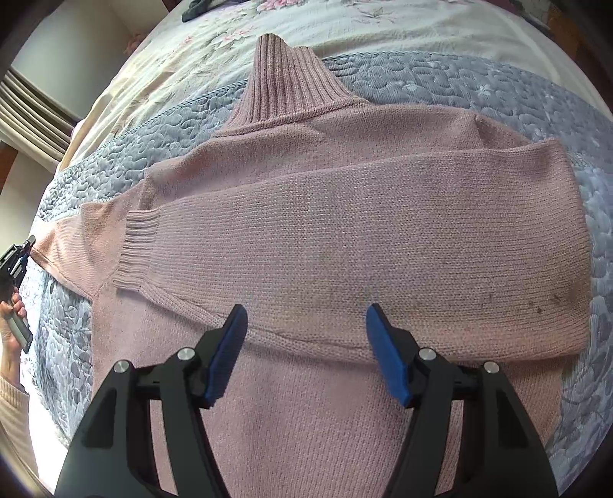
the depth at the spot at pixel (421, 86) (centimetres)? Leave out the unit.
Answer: 16.6
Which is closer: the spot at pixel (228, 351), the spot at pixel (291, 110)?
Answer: spot at pixel (228, 351)
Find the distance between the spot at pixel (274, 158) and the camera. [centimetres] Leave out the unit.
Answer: 18.8
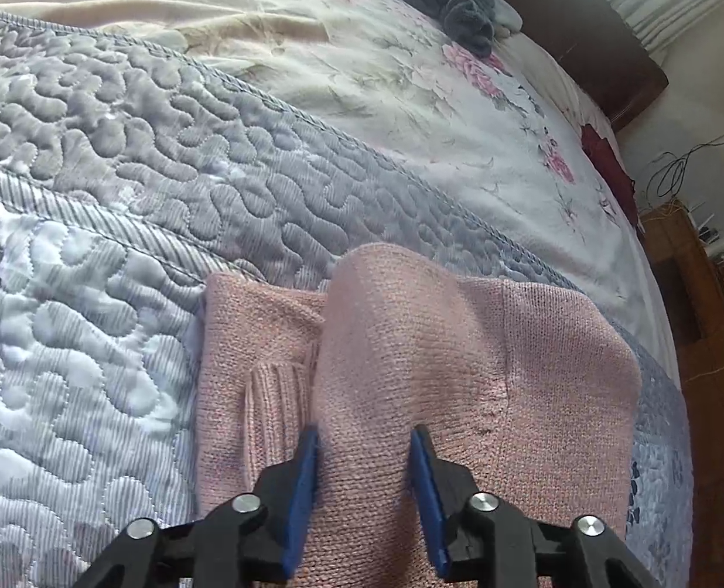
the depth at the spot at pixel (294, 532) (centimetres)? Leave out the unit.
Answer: 6.7
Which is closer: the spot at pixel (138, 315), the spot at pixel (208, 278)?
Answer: spot at pixel (138, 315)
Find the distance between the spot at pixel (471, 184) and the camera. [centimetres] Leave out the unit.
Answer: 35.5
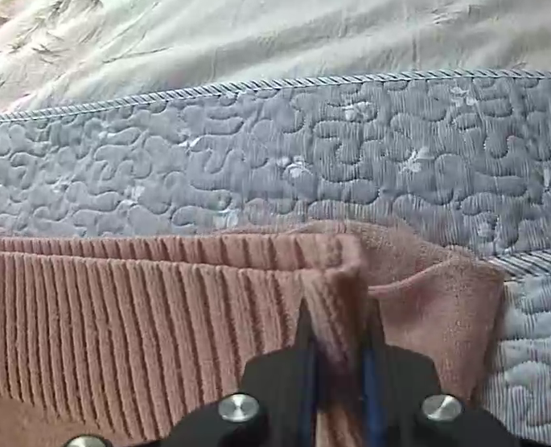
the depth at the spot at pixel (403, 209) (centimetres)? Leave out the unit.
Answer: 31.0
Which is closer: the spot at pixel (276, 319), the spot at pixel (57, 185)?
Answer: spot at pixel (276, 319)
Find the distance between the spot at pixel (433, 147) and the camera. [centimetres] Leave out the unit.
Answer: 32.1
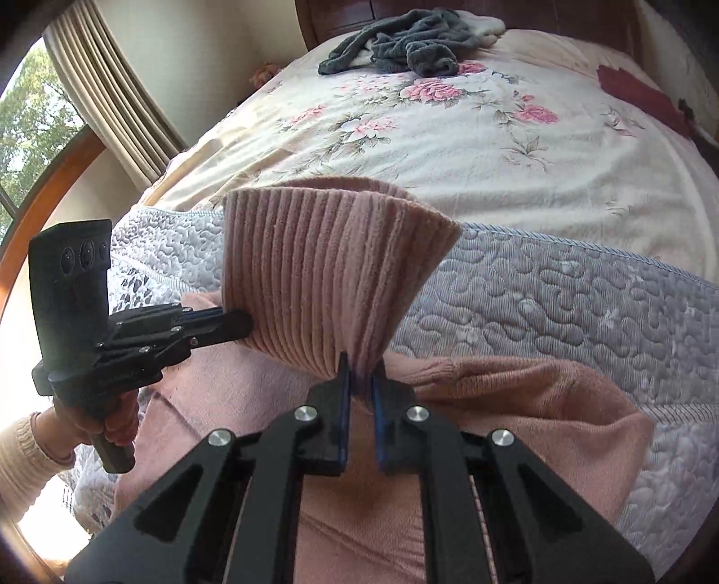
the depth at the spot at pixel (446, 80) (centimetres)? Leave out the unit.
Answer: 50.2
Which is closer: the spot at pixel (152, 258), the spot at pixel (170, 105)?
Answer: spot at pixel (152, 258)
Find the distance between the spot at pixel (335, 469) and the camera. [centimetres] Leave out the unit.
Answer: 6.6
